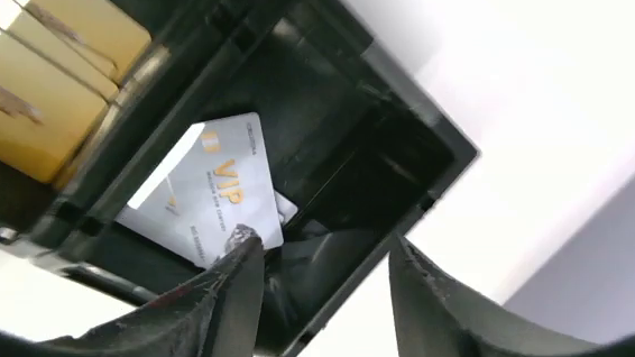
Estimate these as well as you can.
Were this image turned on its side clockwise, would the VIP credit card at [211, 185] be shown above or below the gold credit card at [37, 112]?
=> below
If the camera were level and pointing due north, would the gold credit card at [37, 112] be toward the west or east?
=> west
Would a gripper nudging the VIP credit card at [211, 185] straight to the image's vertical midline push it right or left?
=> right
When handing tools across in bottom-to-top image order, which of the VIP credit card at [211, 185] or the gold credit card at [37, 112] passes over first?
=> the VIP credit card
